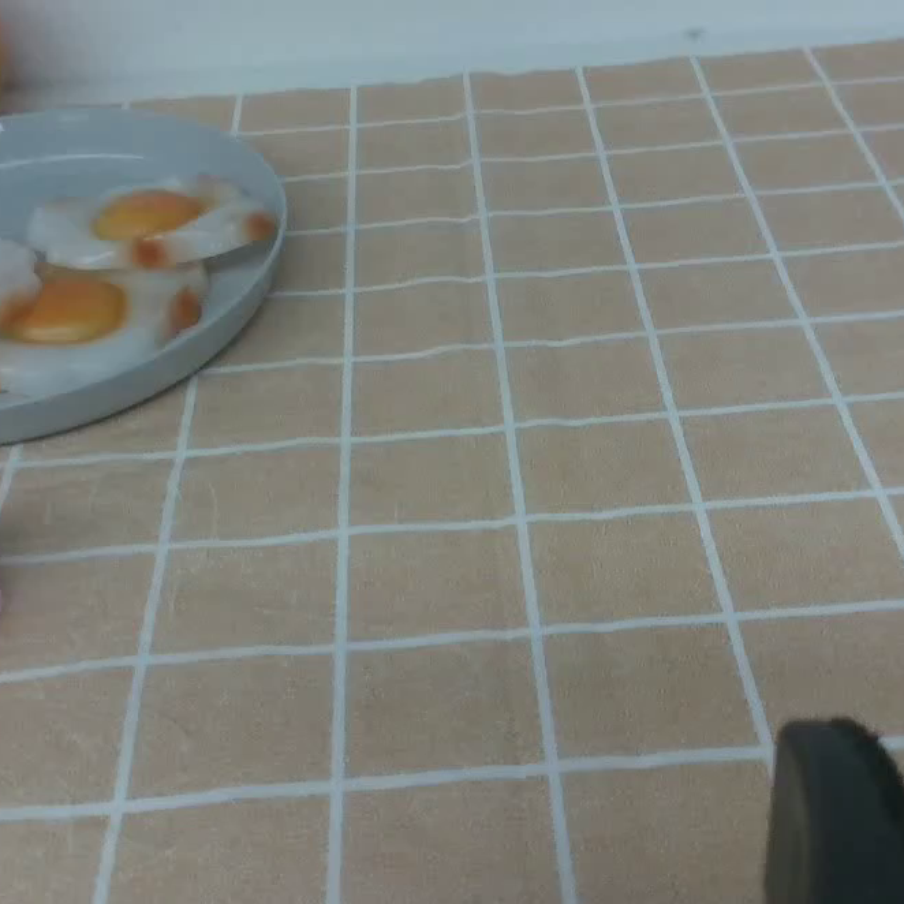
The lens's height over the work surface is 23.0cm.
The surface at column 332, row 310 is 0.0cm above the work surface.
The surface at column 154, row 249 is 1.6cm above the work surface.
